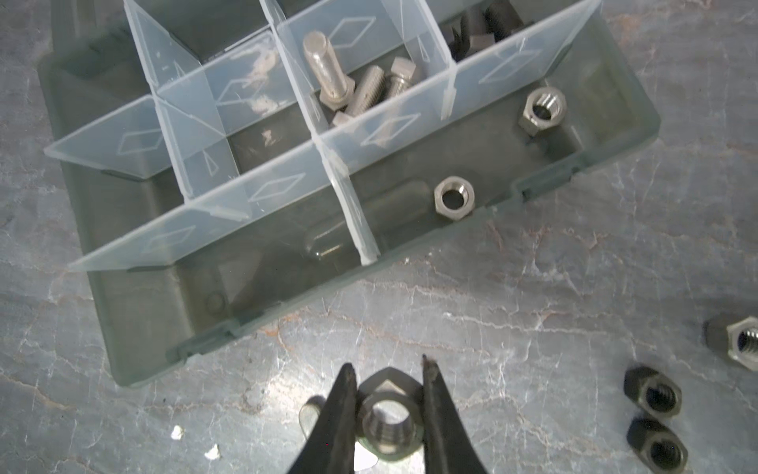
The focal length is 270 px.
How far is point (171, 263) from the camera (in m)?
0.192
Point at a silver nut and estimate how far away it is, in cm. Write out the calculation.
Location: (543, 114)
Edge pixels: (533, 91), (550, 128)
Span in pixels = sqrt((550 - 533)**2 + (128 - 91)**2) = 41 px
Physical span ~ 2.4 cm
Distance = focal length * physical span / span in pixels = 270 * 2.4 / 41 = 15.8 cm
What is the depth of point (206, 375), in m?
0.186
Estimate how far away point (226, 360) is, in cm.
18.5
